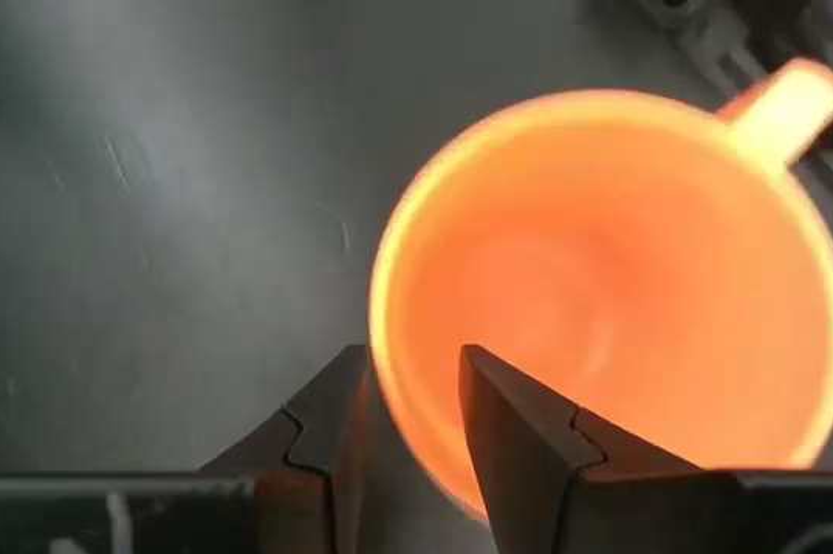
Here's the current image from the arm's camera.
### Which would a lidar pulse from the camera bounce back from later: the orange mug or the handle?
the orange mug

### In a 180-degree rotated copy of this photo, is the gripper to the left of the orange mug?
no

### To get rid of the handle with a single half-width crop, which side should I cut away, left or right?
right

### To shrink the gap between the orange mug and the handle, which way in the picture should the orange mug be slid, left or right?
right

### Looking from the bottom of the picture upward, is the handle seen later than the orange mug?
yes

